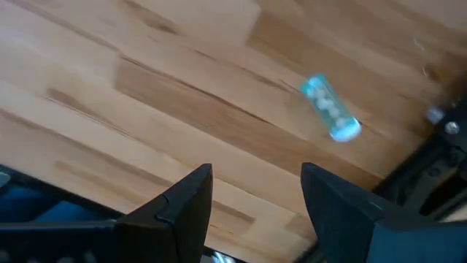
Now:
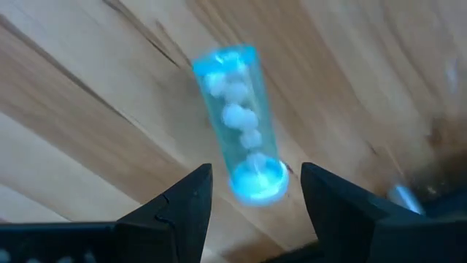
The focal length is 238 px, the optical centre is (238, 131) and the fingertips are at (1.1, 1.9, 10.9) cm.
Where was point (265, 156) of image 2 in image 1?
[344, 119]
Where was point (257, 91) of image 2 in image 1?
[331, 90]
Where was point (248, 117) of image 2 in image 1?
[331, 102]
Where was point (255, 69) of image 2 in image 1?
[326, 81]
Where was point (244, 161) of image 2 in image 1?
[334, 124]
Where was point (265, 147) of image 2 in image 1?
[343, 114]
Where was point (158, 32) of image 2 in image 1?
[281, 82]
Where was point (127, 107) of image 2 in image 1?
[273, 119]
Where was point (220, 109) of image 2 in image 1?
[316, 103]
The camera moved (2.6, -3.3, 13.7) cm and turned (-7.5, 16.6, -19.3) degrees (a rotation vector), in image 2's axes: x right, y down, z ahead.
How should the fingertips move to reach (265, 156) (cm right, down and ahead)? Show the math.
Match in image 1: (344, 119)
Lens distortion: small
Without the rotation = (344, 119) rotated by (7.5, -16.6, 19.3) degrees = (274, 112)
Parallax in y = 112 - 156 = -44 px
Pixels from centre = 112 - 131 = -19 px
Depth = (focal length · move down - pixels from centre · move ahead) / parallax = (238 · (-3.3) - (-19) · 13.7) / (-44) = (-785.4 - (-260.3)) / (-44) = -525.1 / (-44) = 11.9 cm
Right of the camera = (x - centre x) · depth / focal length = (265 - 238) · 11.9 / 238 = 1.4 cm
Down from the camera = (y - centre y) · depth / focal length = (156 - 131) · 11.9 / 238 = 1.2 cm
From the fingertips = (right, down, depth) - fingertips = (1.4, 1.2, 11.9) - (1.1, 1.9, 10.9) = (0.3, -0.7, 1.0) cm
Would the fingertips close on that exact spot? maybe
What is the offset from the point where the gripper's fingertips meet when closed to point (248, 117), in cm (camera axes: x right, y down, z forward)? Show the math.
Match in image 1: (331, 102)
Lens distortion: small
Without the rotation = (331, 102) rotated by (7.5, -16.6, 19.3) degrees = (269, 93)
Parallax in y = 93 - 117 = -24 px
Pixels from centre = 93 - 131 = -38 px
Depth = (focal length · move down - pixels from centre · move ahead) / parallax = (238 · (-3.3) - (-38) · 13.7) / (-24) = (-785.4 - (-520.6)) / (-24) = -264.8 / (-24) = 11.0 cm
Right of the camera = (x - centre x) · depth / focal length = (248 - 238) · 11.0 / 238 = 0.5 cm
Down from the camera = (y - centre y) · depth / focal length = (117 - 131) · 11.0 / 238 = -0.6 cm
From the fingertips = (right, down, depth) - fingertips = (0.5, -0.6, 11.0) - (1.1, 1.9, 10.9) = (-0.6, -2.5, 0.1) cm
Would the fingertips close on that exact spot? no
